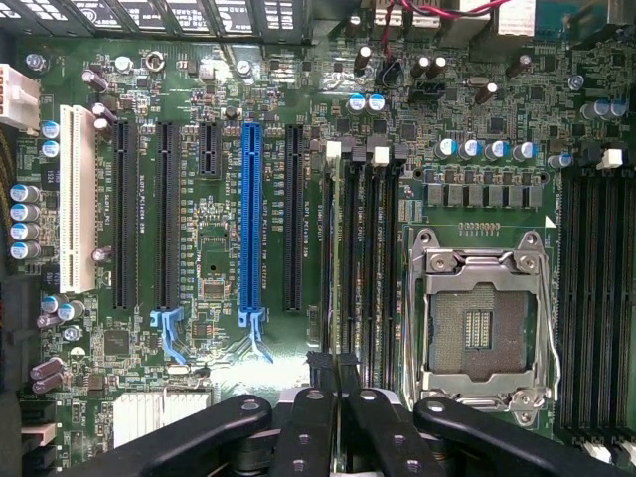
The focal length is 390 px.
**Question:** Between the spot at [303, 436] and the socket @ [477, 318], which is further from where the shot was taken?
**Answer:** The socket @ [477, 318].

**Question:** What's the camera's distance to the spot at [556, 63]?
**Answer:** 20.2 cm.

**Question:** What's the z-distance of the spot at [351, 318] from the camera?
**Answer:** 19.8 cm.

